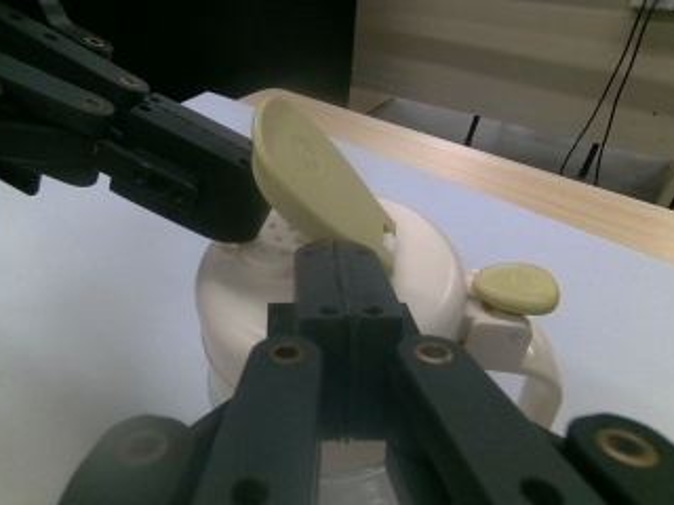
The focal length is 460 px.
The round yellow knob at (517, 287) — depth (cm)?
About 12.2 cm.
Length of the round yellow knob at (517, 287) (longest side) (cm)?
About 2.2 cm.
